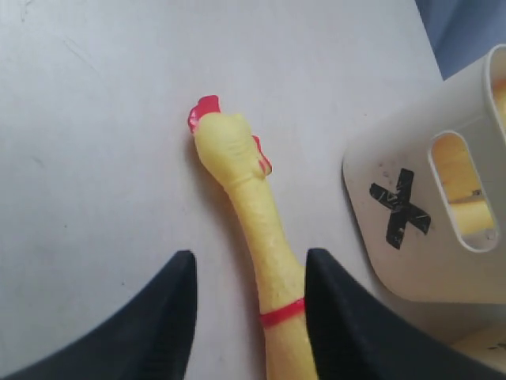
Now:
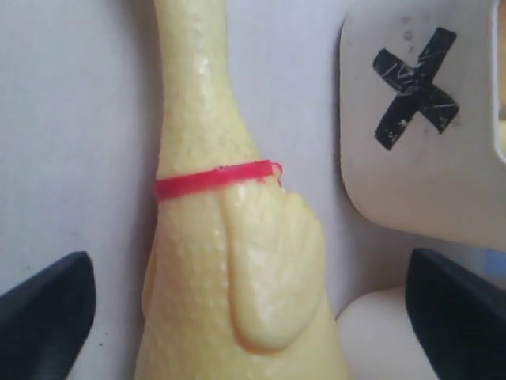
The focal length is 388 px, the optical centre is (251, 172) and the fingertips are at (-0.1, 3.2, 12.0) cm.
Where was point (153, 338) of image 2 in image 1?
out of view
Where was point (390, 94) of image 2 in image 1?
[387, 212]
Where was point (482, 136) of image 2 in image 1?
[450, 234]
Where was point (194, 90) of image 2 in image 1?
[271, 257]
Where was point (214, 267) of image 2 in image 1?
[310, 361]
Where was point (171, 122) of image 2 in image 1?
[262, 278]
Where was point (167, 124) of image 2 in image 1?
[259, 279]
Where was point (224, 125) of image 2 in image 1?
[292, 274]
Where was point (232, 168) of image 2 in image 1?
[304, 298]
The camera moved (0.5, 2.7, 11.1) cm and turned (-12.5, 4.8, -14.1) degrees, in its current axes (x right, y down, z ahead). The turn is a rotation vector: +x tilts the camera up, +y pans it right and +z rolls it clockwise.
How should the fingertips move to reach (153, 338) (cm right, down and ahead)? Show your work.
Same point in image 1: out of view, so can't triangulate
Depth by eye ≈ 12.7 cm
Right of the camera = (x - centre x) · depth / focal length = (153 - 251) · 12.7 / 388 = -3.2 cm
Down from the camera = (y - centre y) · depth / focal length = (338 - 172) · 12.7 / 388 = 5.4 cm
Offset = (right, down, depth) - fingertips = (-3.2, 5.4, 12.7) - (-0.1, 3.2, 12.0) = (-3.1, 2.2, 0.7) cm
Between the fingers? no
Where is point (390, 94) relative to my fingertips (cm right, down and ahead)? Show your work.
Same point in image 1: (387, 212)
Lens distortion: small
With the camera's turn undone = (387, 212) rotated by (12.5, -4.8, 14.1) degrees = (348, 155)
Disparity in y = 155 - 94 = 61 px
Pixels from centre = 155 - 172 = -17 px
Depth = (focal length · move down - pixels from centre · move ahead) / disparity = (388 · 2.7 - (-17) · 11.1) / 61 = (1047.6 - (-188.7)) / 61 = 1236.3 / 61 = 20.3 cm
Right of the camera = (x - centre x) · depth / focal length = (390 - 251) · 20.3 / 388 = 7.3 cm
Down from the camera = (y - centre y) · depth / focal length = (94 - 172) · 20.3 / 388 = -4.1 cm
Offset = (right, down, depth) - fingertips = (7.3, -4.1, 20.3) - (-0.1, 3.2, 12.0) = (7.4, -7.3, 8.3) cm
Between the fingers? no
